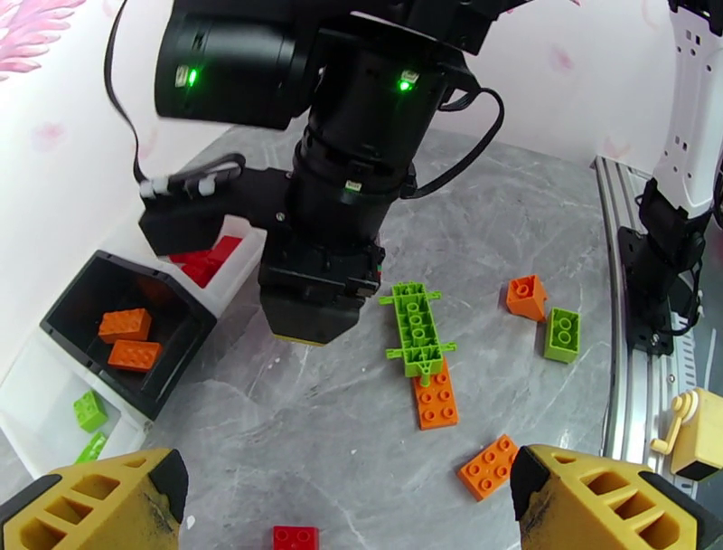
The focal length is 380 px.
Scanning the camera image from right to left, does the green brick at 563,335 show up earlier than the gripper? -> yes
Would turning the camera right swing it toward or away from the green brick at 563,335? -> toward
